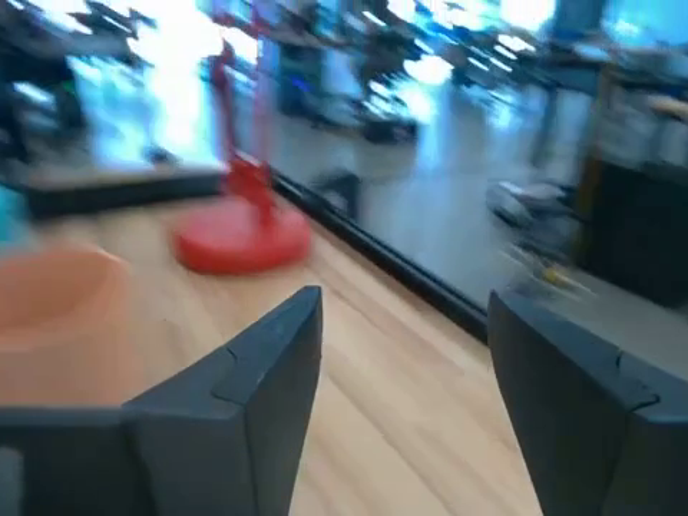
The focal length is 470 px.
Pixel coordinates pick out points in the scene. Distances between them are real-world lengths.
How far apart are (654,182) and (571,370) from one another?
91.38 inches

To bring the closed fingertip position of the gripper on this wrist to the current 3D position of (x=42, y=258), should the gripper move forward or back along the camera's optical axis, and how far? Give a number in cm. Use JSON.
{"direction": "forward", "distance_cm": 11.3}

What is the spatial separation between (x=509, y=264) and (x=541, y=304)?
0.365 meters

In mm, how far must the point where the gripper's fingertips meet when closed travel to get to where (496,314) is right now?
20

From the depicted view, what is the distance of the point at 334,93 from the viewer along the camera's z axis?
4.576 m

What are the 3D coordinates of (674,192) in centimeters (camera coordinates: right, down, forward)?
(141.3, -27.9, 189.9)

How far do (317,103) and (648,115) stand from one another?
3.151 metres

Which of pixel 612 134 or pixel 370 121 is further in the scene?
pixel 370 121

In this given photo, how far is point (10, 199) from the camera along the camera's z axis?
0.269 m

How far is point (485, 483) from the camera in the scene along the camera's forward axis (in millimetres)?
267

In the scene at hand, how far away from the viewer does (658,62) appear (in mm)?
2187

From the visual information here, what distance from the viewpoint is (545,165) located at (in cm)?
320.3

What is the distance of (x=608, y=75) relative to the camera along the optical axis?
87.87 inches

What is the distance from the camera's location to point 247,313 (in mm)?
408

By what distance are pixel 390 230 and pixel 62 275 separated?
243.9 cm

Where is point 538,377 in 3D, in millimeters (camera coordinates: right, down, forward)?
(34, 21, 80)

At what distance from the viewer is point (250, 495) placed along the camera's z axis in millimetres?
63

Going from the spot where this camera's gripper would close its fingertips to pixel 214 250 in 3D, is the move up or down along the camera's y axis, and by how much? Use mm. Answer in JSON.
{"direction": "up", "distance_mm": 27}

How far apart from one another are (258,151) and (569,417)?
45.4cm

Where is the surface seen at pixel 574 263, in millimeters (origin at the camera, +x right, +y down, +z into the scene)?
(1166, 26, 2286)

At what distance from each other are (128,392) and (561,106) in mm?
3426

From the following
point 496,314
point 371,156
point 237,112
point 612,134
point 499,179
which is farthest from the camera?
point 371,156

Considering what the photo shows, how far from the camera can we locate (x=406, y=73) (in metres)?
4.410

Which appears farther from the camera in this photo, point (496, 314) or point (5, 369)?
point (5, 369)

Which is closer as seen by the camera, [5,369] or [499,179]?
[5,369]

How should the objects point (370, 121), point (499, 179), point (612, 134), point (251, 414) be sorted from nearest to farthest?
point (251, 414)
point (612, 134)
point (499, 179)
point (370, 121)

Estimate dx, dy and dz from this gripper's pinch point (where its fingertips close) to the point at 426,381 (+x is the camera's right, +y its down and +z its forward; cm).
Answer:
(4.5, 7.3, 23.4)
